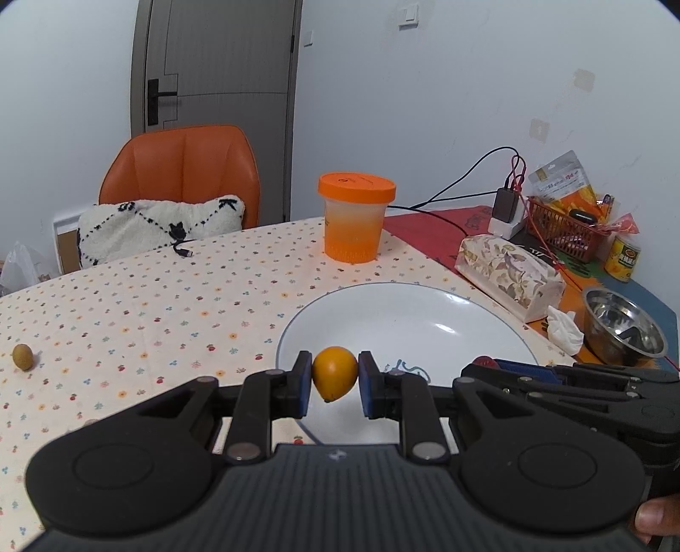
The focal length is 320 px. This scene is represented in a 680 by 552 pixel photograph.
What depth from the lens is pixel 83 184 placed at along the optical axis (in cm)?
111.3

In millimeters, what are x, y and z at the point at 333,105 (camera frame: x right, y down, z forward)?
(-17, -823, 1300)

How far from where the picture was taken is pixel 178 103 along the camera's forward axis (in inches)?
47.90

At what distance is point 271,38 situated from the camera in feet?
4.226

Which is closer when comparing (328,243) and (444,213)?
(328,243)

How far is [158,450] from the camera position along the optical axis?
5.3 cm

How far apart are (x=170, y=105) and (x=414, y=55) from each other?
1.127 metres

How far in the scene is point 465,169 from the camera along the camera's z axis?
2.865 ft

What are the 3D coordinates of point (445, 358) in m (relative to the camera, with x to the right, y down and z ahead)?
(0.096, 0.066, 0.265)

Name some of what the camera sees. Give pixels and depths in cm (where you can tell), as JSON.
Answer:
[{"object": "white plate", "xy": [425, 314], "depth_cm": 29.6}, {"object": "orange fruit", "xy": [334, 374], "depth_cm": 13.1}, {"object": "green fruit", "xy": [22, 356]}]

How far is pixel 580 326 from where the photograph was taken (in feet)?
1.077

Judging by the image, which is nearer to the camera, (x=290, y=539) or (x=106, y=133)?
(x=290, y=539)

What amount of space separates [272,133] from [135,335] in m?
1.605

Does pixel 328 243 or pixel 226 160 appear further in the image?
pixel 226 160

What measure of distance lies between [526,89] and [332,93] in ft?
3.033

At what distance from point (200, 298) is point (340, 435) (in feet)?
0.727

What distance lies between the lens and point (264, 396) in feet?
0.282

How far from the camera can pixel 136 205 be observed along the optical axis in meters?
0.663
